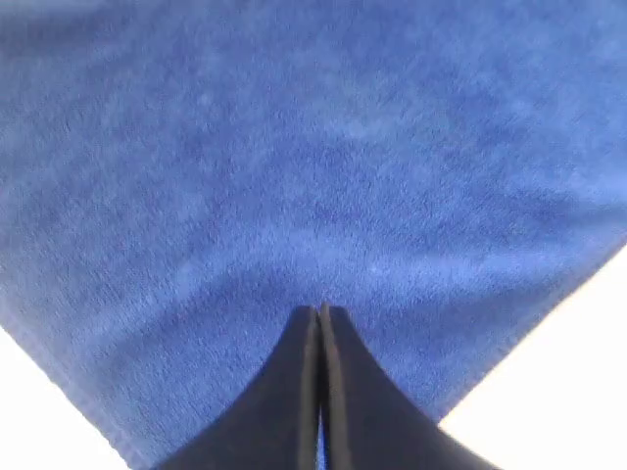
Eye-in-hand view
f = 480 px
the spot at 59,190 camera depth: 0.182 m
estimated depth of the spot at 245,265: 0.181 m
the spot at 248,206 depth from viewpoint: 0.185 m
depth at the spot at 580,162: 0.193 m
